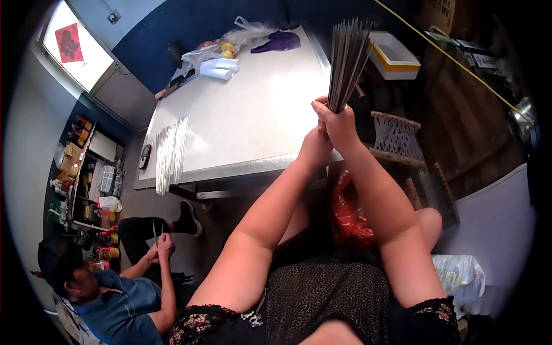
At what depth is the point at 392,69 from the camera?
64.4 centimetres

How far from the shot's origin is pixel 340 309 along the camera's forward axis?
18.4 centimetres

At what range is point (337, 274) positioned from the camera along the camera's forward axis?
9.89 inches

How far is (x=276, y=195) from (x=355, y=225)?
39.6 centimetres

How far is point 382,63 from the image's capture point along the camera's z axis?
664mm

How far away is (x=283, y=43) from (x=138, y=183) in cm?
87.9

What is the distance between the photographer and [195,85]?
711mm

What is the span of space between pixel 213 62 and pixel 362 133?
0.951m

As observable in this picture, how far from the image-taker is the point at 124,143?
5.037ft

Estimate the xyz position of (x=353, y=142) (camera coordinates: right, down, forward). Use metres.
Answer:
(0.147, -0.045, 0.300)

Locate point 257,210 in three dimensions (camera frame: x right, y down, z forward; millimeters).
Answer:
(-29, 81, 323)

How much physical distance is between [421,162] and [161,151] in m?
1.113

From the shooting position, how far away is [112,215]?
3.804ft

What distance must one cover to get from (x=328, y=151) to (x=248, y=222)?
229 mm

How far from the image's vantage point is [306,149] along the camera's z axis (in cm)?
38.5

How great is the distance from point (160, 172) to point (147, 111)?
1517 mm

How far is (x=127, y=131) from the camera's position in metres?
1.487

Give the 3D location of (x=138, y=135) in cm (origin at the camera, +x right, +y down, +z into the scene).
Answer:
(-153.5, -35.4, 156.2)
